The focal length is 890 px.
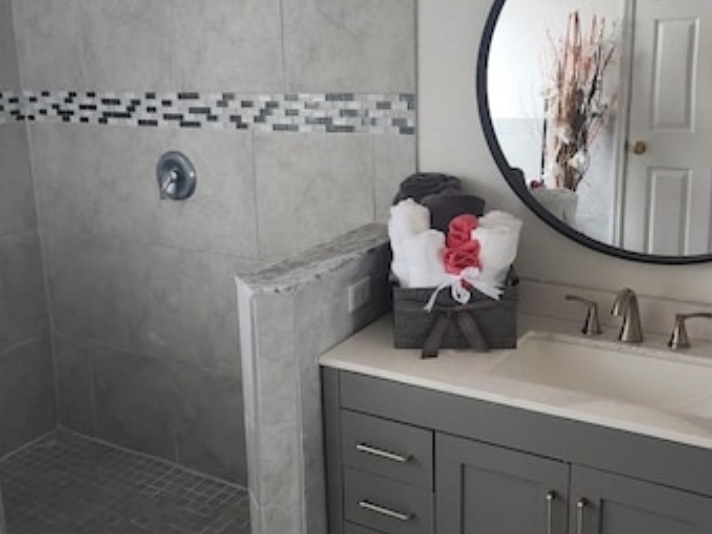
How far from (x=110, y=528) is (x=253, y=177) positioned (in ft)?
4.23

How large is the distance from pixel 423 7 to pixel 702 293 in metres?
1.04

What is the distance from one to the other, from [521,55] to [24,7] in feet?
6.34

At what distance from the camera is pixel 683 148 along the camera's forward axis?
2221 mm

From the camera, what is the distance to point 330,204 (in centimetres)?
279

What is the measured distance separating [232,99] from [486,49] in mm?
885

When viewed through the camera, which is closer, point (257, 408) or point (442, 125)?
point (257, 408)

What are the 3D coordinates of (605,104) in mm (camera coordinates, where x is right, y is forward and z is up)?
(610, 2279, 403)

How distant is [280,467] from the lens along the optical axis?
2180 mm

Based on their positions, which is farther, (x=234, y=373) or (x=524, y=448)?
(x=234, y=373)

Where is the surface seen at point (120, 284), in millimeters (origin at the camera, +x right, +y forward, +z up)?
(-895, 3323, -68)

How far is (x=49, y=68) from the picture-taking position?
10.7ft

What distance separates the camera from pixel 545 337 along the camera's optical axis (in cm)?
235

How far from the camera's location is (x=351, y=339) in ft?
7.61

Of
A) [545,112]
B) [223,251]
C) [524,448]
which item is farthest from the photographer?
[223,251]

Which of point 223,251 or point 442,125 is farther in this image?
point 223,251

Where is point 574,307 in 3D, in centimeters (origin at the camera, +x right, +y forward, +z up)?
(57, 245, -11)

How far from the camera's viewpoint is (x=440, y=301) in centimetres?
222

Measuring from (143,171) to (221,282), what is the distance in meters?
0.50

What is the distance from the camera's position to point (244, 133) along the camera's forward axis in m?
2.88

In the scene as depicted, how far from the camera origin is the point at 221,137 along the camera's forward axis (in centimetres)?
294

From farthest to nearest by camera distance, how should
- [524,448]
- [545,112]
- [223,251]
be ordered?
1. [223,251]
2. [545,112]
3. [524,448]

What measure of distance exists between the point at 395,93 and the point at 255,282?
81 centimetres
